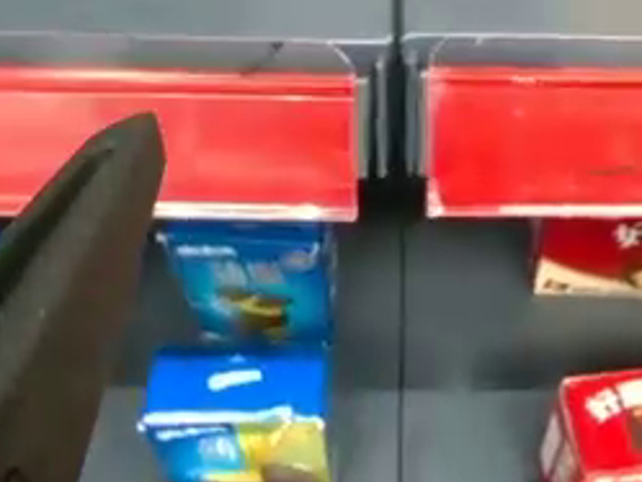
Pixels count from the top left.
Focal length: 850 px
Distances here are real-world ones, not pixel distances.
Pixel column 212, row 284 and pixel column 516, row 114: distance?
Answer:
About 27.9 cm
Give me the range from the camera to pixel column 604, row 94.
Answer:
About 20.5 cm
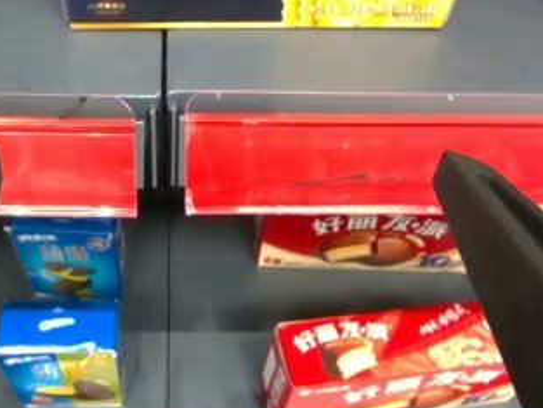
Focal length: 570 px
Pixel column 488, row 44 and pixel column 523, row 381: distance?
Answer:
About 18.4 cm
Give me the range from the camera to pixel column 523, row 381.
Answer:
About 9.9 cm
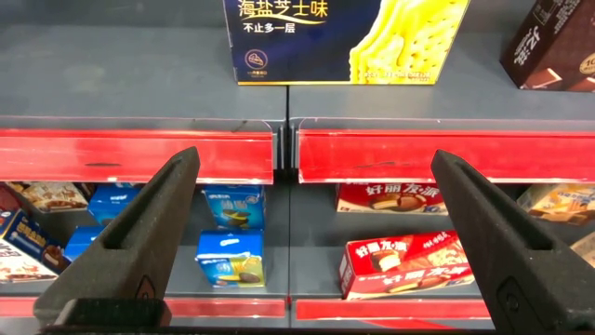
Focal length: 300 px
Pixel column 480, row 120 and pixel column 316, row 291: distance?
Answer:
About 37.9 cm
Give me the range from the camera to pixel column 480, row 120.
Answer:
About 21.8 cm
